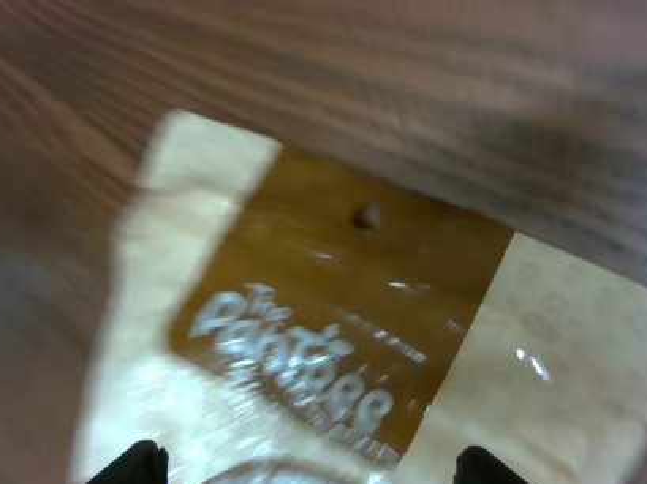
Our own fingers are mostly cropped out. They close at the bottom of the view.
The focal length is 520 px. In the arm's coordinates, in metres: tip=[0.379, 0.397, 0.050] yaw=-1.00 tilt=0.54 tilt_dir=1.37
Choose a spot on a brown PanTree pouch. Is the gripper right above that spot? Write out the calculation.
Brown PanTree pouch: pixel (326, 315)
Going straight down, the gripper lands at: (373, 421)
Offset right in the picture ≈ -0.013 m
Offset up in the picture ≈ 0.024 m
Picture right, in the arm's axes = (cos(yaw), sin(yaw)) = (cos(-1.00), sin(-1.00)) = (0.540, -0.841)
Picture up, in the arm's axes = (-sin(yaw), cos(yaw)) = (0.841, 0.540)
Move = offset right · picture right + offset up · picture up = -0.013 · (0.540, -0.841) + 0.024 · (0.841, 0.540) = (0.013, 0.024) m
New position = tip + move = (0.379, 0.397) + (0.013, 0.024) = (0.392, 0.421) m
Length of the move = √(0.013² + 0.024²) = 0.027 m
Lined up (within 0.02 m)? 0.027 ≥ 0.02, so no
